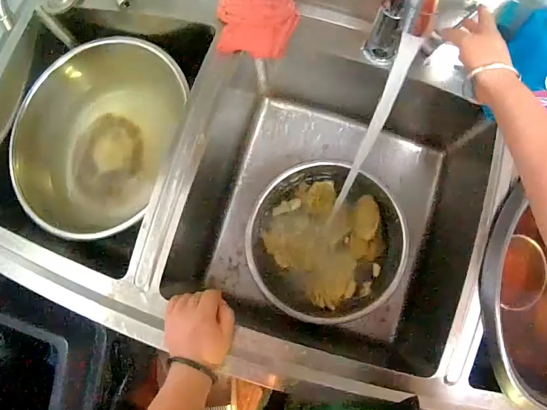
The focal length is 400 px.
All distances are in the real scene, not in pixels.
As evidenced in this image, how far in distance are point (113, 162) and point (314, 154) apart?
409 mm

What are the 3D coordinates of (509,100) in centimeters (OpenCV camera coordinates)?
(21.6, -9.8, 31.3)

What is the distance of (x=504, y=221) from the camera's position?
1.603ft

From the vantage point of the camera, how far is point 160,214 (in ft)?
1.745

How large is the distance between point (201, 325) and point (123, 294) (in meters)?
0.140

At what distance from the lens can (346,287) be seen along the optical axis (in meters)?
0.682

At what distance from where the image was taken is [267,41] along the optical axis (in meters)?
0.567

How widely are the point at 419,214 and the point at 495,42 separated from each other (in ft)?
1.427

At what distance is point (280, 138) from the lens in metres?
0.789

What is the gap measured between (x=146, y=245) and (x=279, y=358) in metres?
0.234

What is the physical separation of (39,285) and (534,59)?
75.1 cm

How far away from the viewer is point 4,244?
0.527 m

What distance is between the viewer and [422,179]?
0.746 m

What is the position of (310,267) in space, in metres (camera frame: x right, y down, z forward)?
(0.065, 0.109, 0.697)

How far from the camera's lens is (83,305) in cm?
52.9

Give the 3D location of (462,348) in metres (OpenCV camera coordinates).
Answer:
(0.261, 0.198, 0.487)

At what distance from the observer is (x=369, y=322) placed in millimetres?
722
